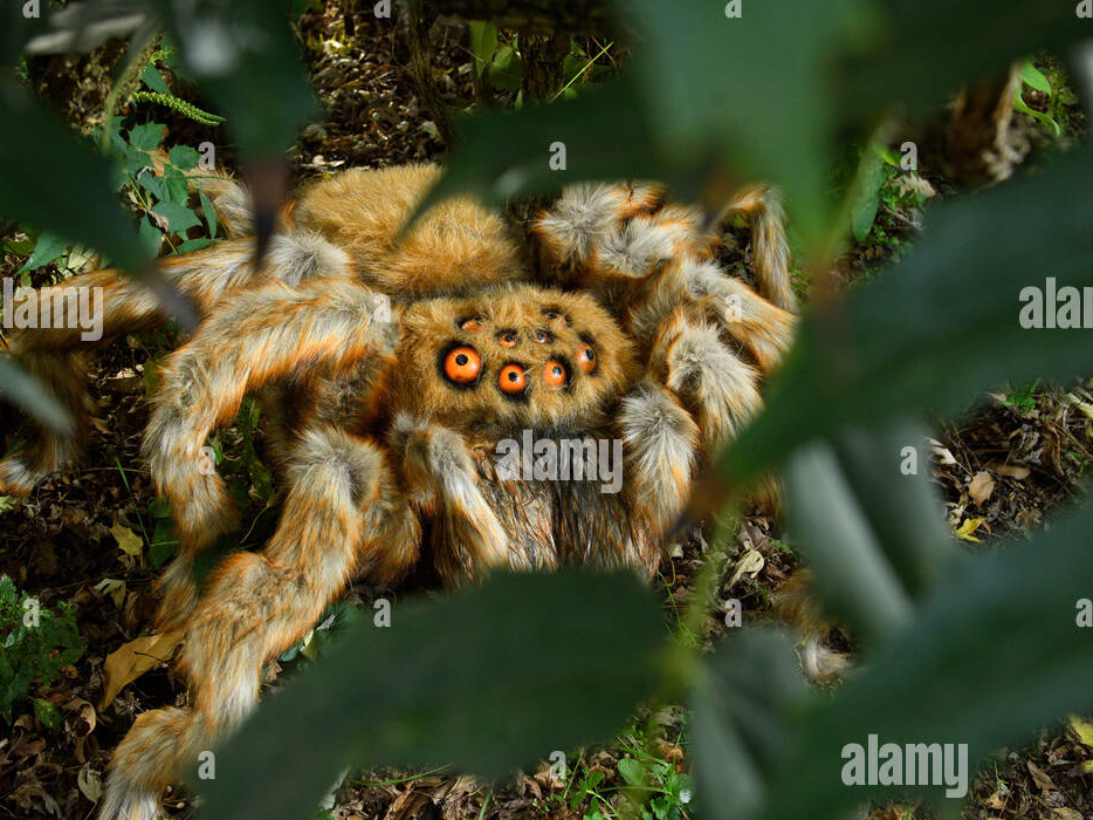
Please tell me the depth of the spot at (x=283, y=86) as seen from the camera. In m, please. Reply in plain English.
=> Looks like 0.50 m.
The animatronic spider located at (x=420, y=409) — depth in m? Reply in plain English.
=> The depth is 1.24 m.
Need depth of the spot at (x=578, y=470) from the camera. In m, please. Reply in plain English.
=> Roughly 1.26 m from the viewpoint.
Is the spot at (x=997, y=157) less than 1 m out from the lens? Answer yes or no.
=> yes
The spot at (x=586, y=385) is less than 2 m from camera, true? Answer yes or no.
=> yes
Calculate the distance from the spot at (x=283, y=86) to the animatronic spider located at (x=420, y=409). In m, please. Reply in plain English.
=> About 0.74 m apart.
